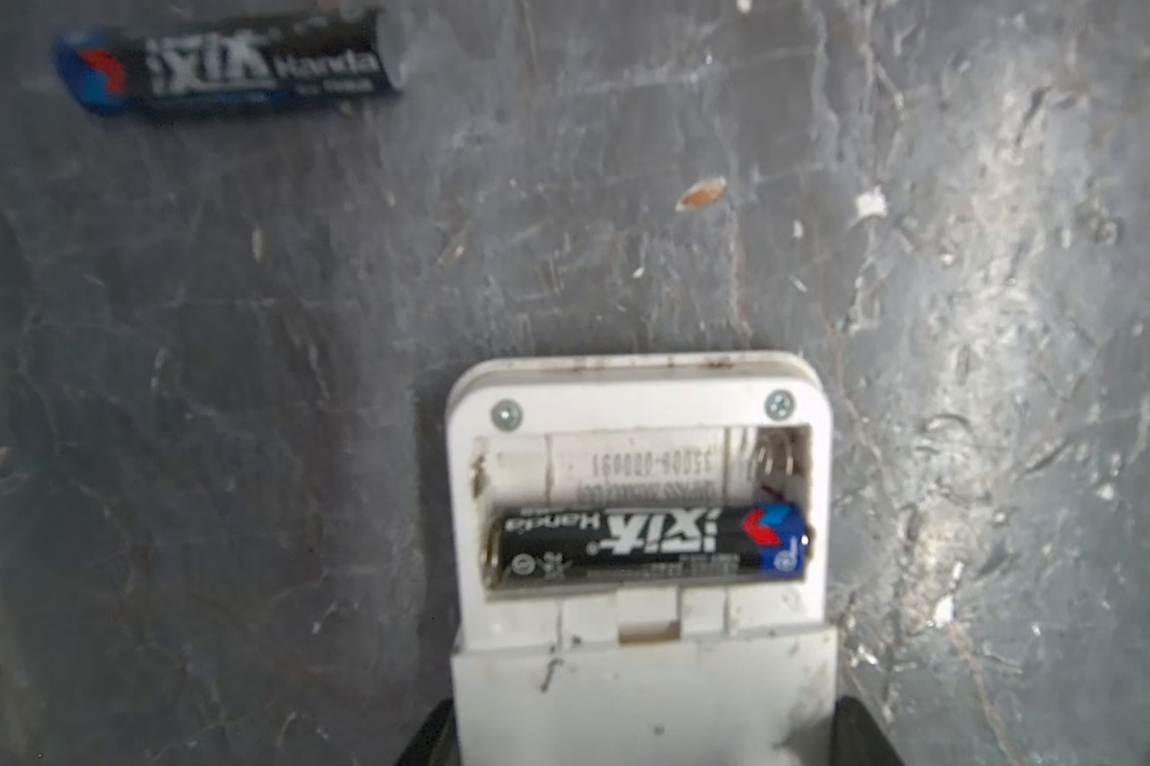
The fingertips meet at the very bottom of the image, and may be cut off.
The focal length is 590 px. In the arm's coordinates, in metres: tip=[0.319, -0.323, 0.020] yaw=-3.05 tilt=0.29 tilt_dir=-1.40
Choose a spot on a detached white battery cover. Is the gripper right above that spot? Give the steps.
Detached white battery cover: pixel (646, 699)
Spot straight below the gripper: (643, 744)
Offset right in the picture: about 0.001 m
Offset up in the picture: about 0.014 m
Picture right, in the arm's axes = (cos(yaw), sin(yaw)) = (cos(-3.05), sin(-3.05)) = (-0.996, -0.091)
Picture up, in the arm's axes = (-sin(yaw), cos(yaw)) = (0.091, -0.996)
Move = offset right * picture right + offset up * picture up = 0.001 * (-0.996, -0.091) + 0.014 * (0.091, -0.996) = (0.000, -0.014) m
Goal = tip + move = (0.319, -0.323) + (0.000, -0.014) = (0.319, -0.337) m
Distance to move = sqrt(0.000^2 + (-0.014)^2) = 0.014 m
Lined up (within 0.02 m)? 0.014 < 0.02, so yes
